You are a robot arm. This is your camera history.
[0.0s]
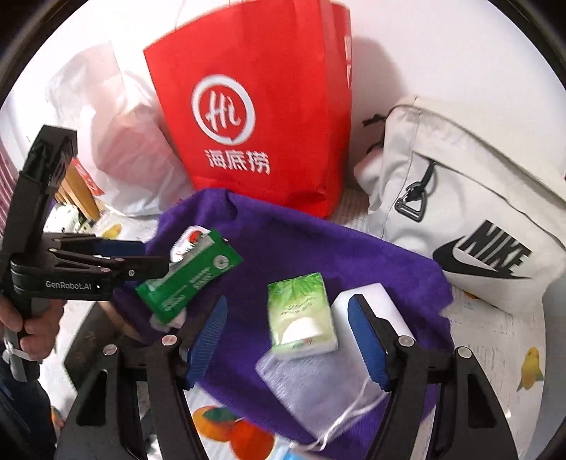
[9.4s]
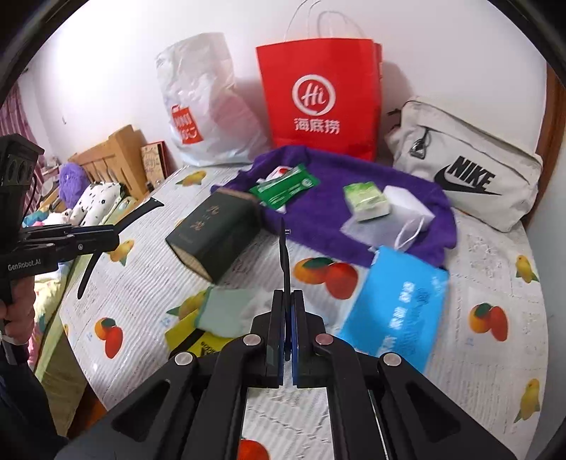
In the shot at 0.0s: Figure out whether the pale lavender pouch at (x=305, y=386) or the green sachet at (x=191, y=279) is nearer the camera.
the pale lavender pouch
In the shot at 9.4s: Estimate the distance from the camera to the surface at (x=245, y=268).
291 millimeters
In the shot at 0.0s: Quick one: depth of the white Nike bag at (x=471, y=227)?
154 millimeters
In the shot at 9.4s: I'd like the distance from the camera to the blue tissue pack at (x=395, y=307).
169 millimeters
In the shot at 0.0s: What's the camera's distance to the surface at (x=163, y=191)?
310 millimeters
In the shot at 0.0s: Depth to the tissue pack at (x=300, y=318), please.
171 millimeters
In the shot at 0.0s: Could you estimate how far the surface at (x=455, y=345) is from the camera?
163 millimeters
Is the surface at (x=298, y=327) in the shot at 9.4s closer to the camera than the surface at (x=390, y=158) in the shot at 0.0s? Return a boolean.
true
